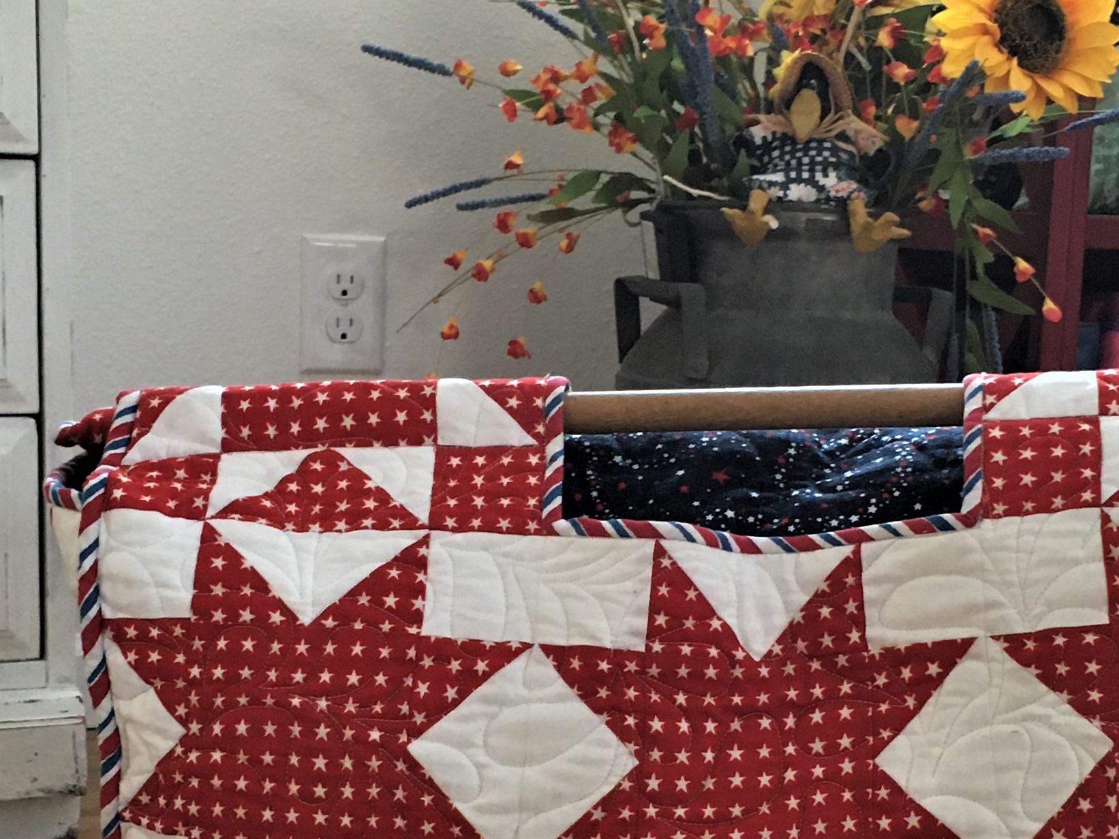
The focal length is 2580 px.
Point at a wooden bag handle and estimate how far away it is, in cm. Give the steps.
Position in the image: (763, 409)
Endpoints: (565, 413), (959, 403)
Size in the image = √((959 - 565)² + (413 - 403)²) = 394 px
Physical size ≈ 20.1 cm
Distance from the camera = focal length · physical size / size in the image = 2580 · 20.1 / 394 = 131.6 cm
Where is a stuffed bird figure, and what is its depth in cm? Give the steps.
Position in the image: (811, 154)
Endpoints: (796, 53), (858, 248)
Size in the image = √((858 - 796)² + (248 - 53)²) = 205 px
Physical size ≈ 13.3 cm
Distance from the camera = focal length · physical size / size in the image = 2580 · 13.3 / 205 = 167.4 cm
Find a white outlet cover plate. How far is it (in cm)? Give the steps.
Position in the image: (328, 304)
Endpoints: (337, 373), (346, 235)
Size in the image = √((346 - 337)² + (373 - 235)²) = 138 px
Physical size ≈ 11.2 cm
Distance from the camera = focal length · physical size / size in the image = 2580 · 11.2 / 138 = 209.4 cm
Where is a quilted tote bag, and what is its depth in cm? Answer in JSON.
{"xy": [777, 826], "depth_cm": 125.1}
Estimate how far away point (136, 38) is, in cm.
197.4
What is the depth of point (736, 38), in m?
1.665
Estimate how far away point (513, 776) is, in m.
1.254
